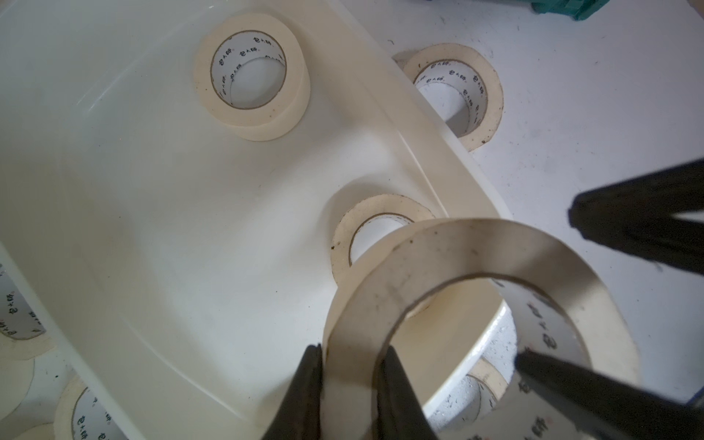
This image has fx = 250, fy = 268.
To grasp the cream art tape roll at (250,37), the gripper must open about 11.3 cm.
